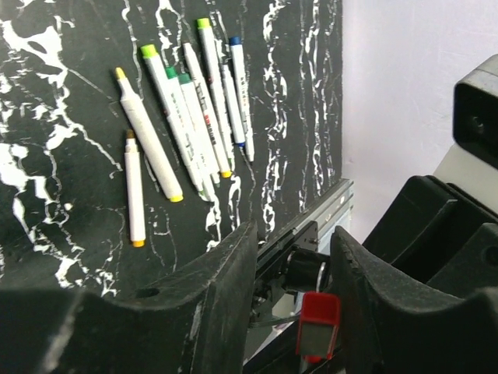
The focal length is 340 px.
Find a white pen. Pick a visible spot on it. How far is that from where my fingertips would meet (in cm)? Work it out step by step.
Where the fingertips would meet: at (292, 232), depth: about 14.9 cm
White pen: at (131, 101), depth: about 23.5 cm
Ahead = object depth - fingertip depth = 23.5 - 14.9 = 8.6 cm
Right of the fingertips: about -11.4 cm
Down from the fingertips: about -8.1 cm
Distance = sqrt(ahead^2 + right^2 + down^2) = sqrt(8.6^2 + (-11.4)^2 + (-8.1)^2) = 16.4 cm
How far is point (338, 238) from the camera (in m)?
0.131
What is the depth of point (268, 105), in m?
0.405
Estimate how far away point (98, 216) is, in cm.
23.3
